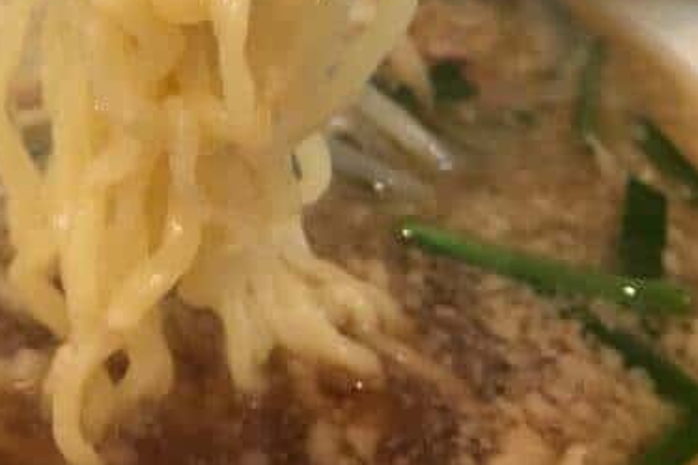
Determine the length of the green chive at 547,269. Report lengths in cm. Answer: 5.0 centimetres
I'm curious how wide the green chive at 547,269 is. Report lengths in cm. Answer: 0.6 centimetres
